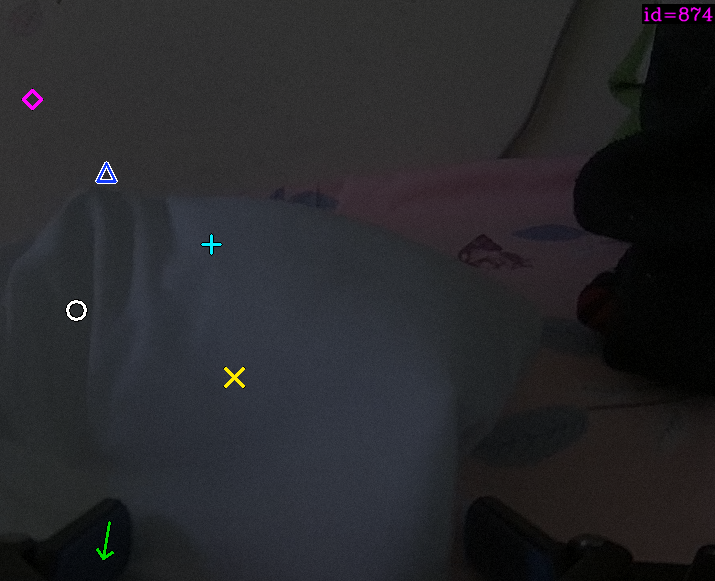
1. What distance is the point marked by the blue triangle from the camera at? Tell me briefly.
Maybe 483 millimetres.
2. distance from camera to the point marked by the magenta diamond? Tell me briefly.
I'd estimate 458 millimetres.
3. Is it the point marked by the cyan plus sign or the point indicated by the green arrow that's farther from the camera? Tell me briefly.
The point marked by the cyan plus sign sits farther back.
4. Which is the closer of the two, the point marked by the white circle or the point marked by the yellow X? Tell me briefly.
The point marked by the yellow X is nearer.
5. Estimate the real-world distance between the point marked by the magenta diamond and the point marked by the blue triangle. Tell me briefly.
Roughly 101 millimetres.
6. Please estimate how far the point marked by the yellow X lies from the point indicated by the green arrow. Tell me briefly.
They're about 49 millimetres apart.
